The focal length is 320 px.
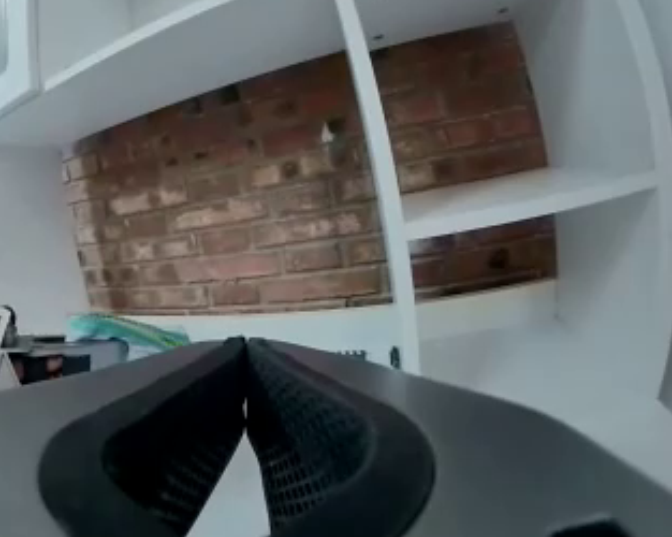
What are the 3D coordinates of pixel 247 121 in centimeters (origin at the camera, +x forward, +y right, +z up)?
(56.2, -16.2, 28.0)

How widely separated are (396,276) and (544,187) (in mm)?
180

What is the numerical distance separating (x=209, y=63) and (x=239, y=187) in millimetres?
269

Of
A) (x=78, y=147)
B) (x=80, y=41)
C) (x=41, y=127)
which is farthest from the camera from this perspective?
(x=78, y=147)

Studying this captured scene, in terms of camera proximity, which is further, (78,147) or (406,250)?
(78,147)

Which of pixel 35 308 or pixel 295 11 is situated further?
pixel 35 308

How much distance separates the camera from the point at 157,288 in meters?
0.695

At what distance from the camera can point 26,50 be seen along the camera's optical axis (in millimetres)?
239

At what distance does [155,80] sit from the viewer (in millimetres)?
370

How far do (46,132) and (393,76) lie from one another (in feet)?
2.235

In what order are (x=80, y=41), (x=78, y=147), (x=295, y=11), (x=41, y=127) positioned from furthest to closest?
1. (x=78, y=147)
2. (x=41, y=127)
3. (x=80, y=41)
4. (x=295, y=11)

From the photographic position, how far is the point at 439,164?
22.46 inches

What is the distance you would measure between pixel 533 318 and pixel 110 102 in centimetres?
78.8

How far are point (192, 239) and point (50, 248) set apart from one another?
1.084ft

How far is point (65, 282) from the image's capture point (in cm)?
58.5

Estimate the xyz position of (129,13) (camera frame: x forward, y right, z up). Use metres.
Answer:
(0.430, -0.397, 0.503)

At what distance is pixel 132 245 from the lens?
66.9cm

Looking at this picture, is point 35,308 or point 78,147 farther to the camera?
point 78,147

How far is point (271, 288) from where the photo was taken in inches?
26.13

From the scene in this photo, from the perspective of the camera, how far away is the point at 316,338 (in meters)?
0.583

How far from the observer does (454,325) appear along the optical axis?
55.6 cm

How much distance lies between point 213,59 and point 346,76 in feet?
0.849

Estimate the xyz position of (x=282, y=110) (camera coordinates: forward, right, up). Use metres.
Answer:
(0.552, -0.092, 0.292)
